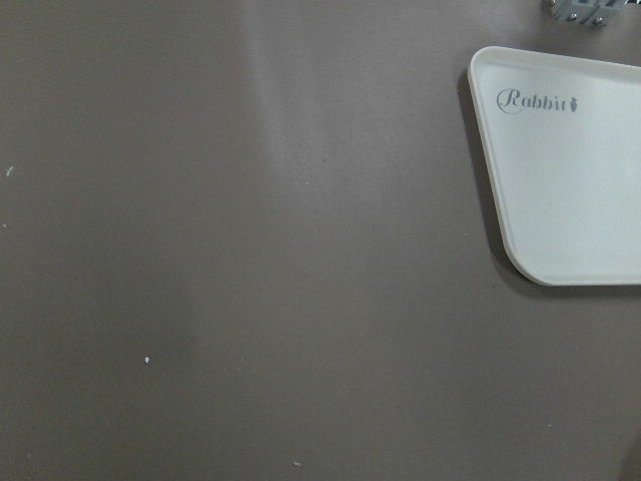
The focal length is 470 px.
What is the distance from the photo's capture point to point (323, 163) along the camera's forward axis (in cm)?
34.7

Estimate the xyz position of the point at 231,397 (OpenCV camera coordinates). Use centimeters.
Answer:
(-5.3, 9.1, 27.5)

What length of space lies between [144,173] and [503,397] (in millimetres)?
284

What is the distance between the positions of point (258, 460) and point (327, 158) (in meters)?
0.209

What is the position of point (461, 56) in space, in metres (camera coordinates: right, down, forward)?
(0.127, -0.169, 0.421)

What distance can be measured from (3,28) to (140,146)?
13.1cm

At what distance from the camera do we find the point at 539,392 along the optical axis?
32.3 cm

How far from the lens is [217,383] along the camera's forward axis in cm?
27.6

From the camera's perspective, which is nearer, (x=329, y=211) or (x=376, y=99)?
(x=329, y=211)

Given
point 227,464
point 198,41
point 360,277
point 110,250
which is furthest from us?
point 198,41

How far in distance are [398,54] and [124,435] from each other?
1.159 ft

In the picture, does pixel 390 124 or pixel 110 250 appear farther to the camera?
pixel 390 124

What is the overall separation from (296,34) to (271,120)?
0.294 feet

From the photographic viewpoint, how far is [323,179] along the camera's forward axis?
1.121 ft

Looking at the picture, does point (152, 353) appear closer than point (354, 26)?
Yes

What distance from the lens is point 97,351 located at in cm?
26.7

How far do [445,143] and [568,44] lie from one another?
20.4cm

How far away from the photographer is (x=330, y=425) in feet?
0.927

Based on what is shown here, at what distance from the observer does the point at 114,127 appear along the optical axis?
31.8 cm

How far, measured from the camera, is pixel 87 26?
340 millimetres

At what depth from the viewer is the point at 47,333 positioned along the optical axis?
264 mm

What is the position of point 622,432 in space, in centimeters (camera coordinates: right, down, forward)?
(21.4, 13.4, 32.8)

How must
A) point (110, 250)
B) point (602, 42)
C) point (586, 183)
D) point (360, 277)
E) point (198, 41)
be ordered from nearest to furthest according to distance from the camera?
point (110, 250) → point (360, 277) → point (198, 41) → point (586, 183) → point (602, 42)
